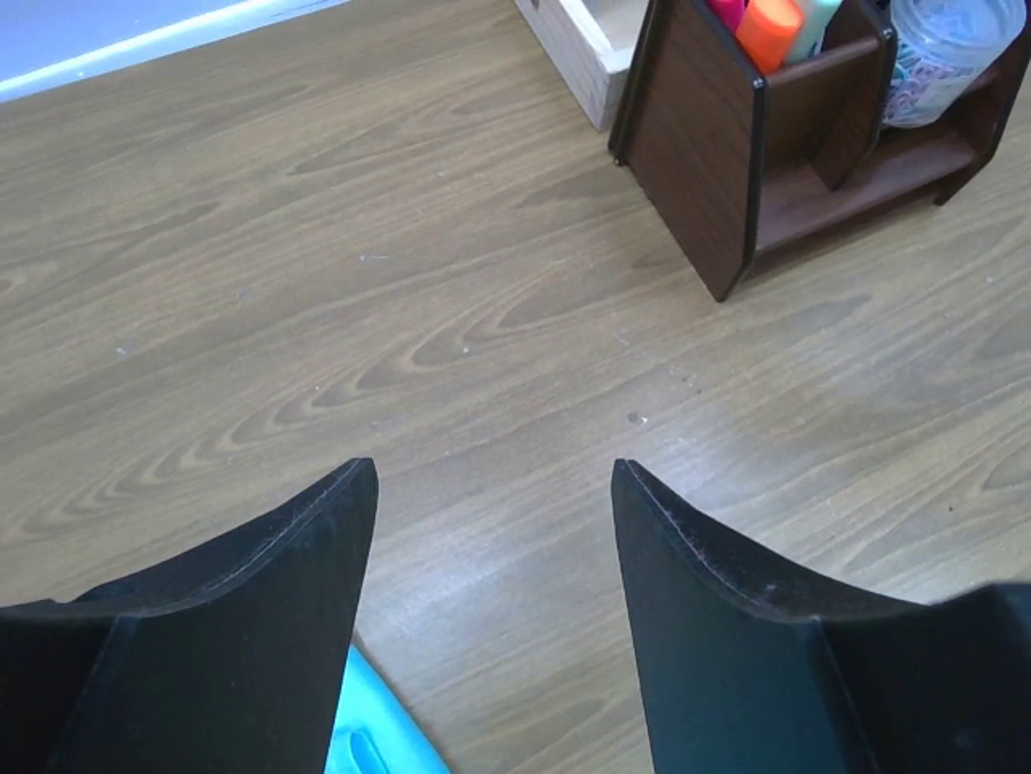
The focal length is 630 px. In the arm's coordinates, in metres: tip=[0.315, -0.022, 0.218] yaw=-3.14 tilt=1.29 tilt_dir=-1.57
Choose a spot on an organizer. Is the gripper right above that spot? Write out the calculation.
Organizer: pixel (753, 165)
Where the gripper would land: (506, 585)
Error right in the picture ≈ 0.123 m
Error up in the picture ≈ 0.189 m
Picture right, in the arm's axes = (cos(yaw), sin(yaw)) = (cos(-3.14), sin(-3.14)) = (-1.000, -0.002)
Picture up, in the arm's axes = (-sin(yaw), cos(yaw)) = (0.002, -1.000)
Move = error right · picture right + error up · picture up = 0.123 · (-1.000, -0.002) + 0.189 · (0.002, -1.000) = (-0.123, -0.189) m
Goal = tip + move = (0.315, -0.022) + (-0.123, -0.189) = (0.192, -0.211) m
Distance to move = √((-0.123)² + (-0.189)²) = 0.225 m
Lined up (within 0.02 m)? 0.225 ≥ 0.02, so no
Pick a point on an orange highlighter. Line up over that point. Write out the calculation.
Orange highlighter: pixel (764, 31)
Where the gripper would land: (506, 585)
Error right in the picture ≈ 0.117 m
Error up in the picture ≈ 0.222 m
Picture right, in the arm's axes = (cos(yaw), sin(yaw)) = (cos(-3.14), sin(-3.14)) = (-1.000, -0.002)
Picture up, in the arm's axes = (-sin(yaw), cos(yaw)) = (0.002, -1.000)
Move = error right · picture right + error up · picture up = 0.117 · (-1.000, -0.002) + 0.222 · (0.002, -1.000) = (-0.117, -0.222) m
Goal = tip + move = (0.315, -0.022) + (-0.117, -0.222) = (0.198, -0.244) m
Distance to move = √((-0.117)² + (-0.222)²) = 0.251 m
Lined up before the move (within 0.02 m)? 0.251 ≥ 0.02, so no
